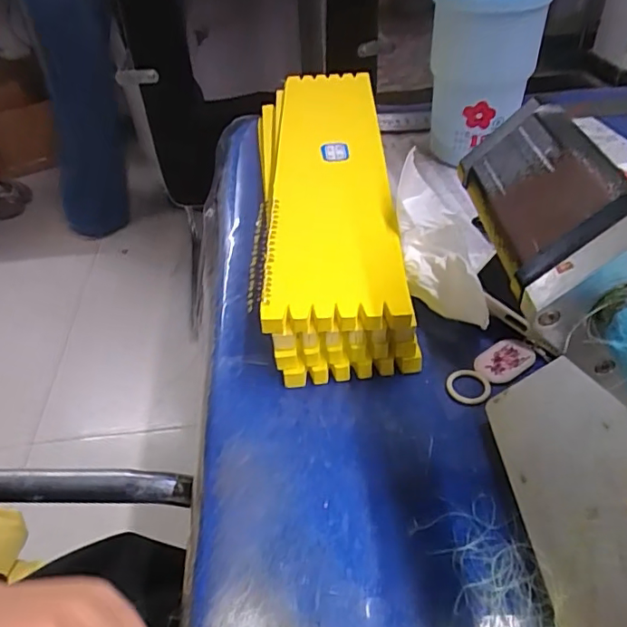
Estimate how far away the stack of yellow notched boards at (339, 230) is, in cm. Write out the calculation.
Edges: (297, 75), (348, 380)
True span ≈ 24.1 cm
Span in pixels = √((348 - 297)² + (380 - 75)²) = 309 px
Focal length ≈ 540 px
Distance = focal length · true span / span in pixels = 540 · 24.1 / 309 = 42.1 cm
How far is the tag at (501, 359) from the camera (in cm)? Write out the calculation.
Edges: (482, 376), (528, 345)
True span ≈ 3.2 cm
Span in pixels = √((528 - 482)² + (376 - 345)²) = 55 px
Distance = focal length · true span / span in pixels = 540 · 3.2 / 55 = 31.4 cm
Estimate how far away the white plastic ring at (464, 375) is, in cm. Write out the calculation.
Edges: (445, 387), (491, 387)
True span ≈ 2.6 cm
Span in pixels = 491 - 445 = 46 px
Distance = focal length · true span / span in pixels = 540 · 2.6 / 46 = 30.5 cm
